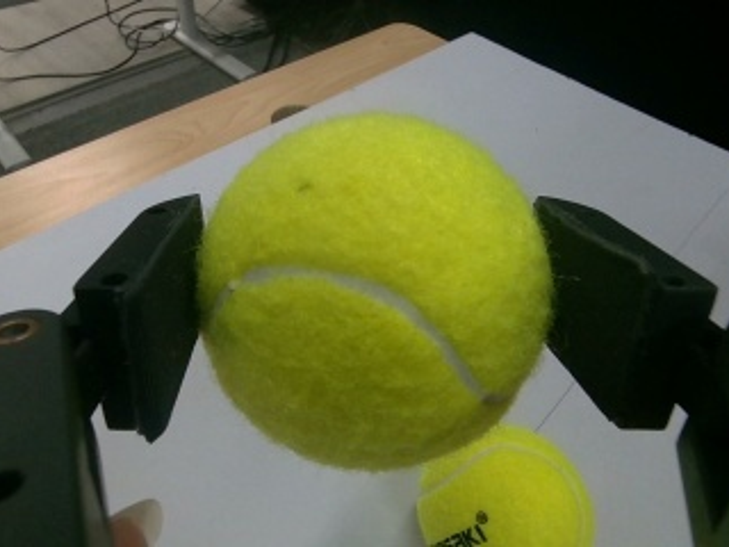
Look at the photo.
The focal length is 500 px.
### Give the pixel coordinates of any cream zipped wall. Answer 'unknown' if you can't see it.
unknown

